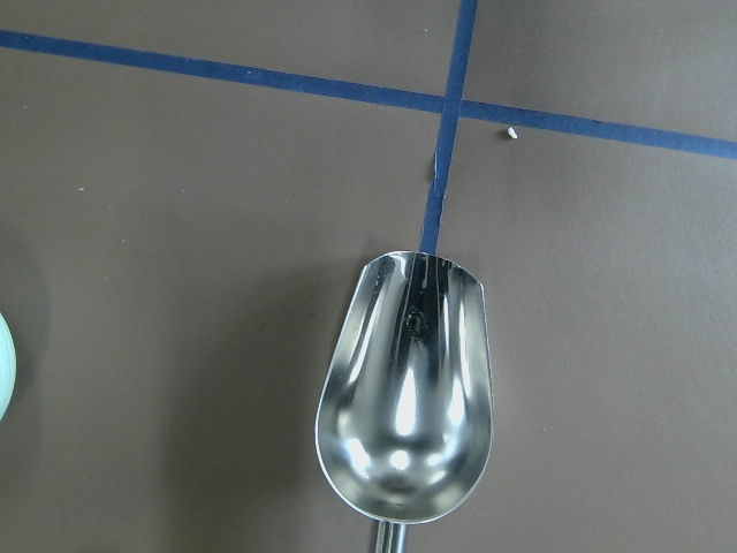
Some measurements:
The empty metal scoop at x=408, y=403 is how far from the camera? Roughly is fine. Reply in plain English.
12 inches or so.
depth from camera for point x=245, y=504
Roughly is fine. Reply in plain English.
Estimated at 13 inches.
If I'm looking through this camera, how far away is point x=190, y=33? Roughly is fine. Reply in plain English.
About 12 inches from the camera.
Next, the distance between point x=24, y=205 and the empty metal scoop at x=408, y=403. Roughly is fine. Reply in plain English.
Best guess: 10 inches.
